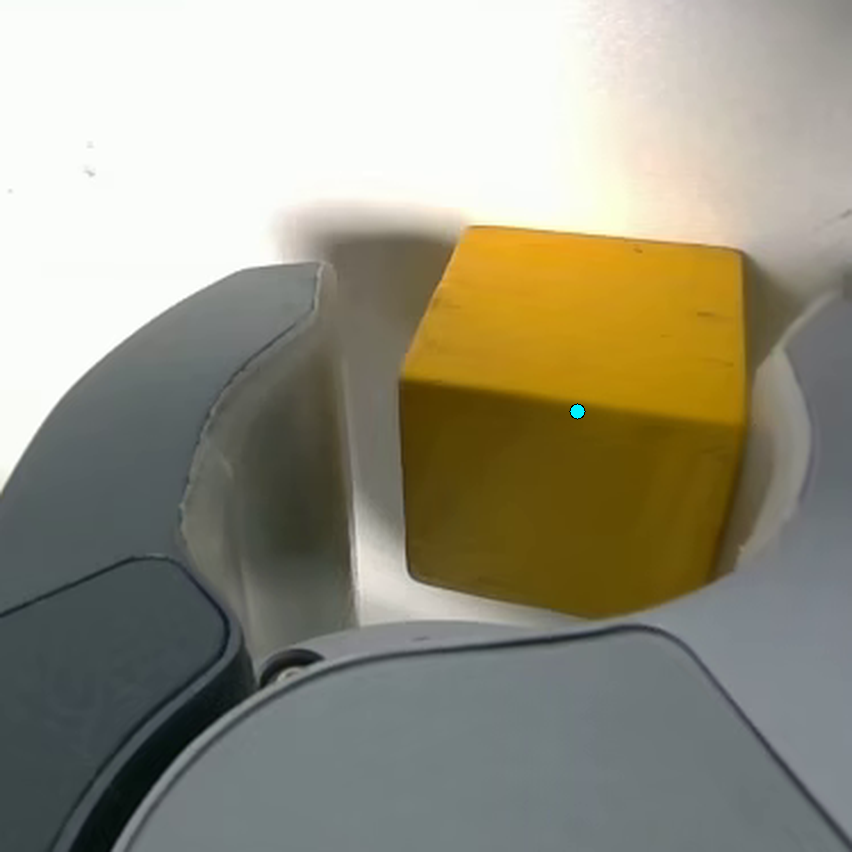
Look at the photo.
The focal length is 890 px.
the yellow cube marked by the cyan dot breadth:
0.04 metres.
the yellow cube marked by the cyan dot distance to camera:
0.10 metres.
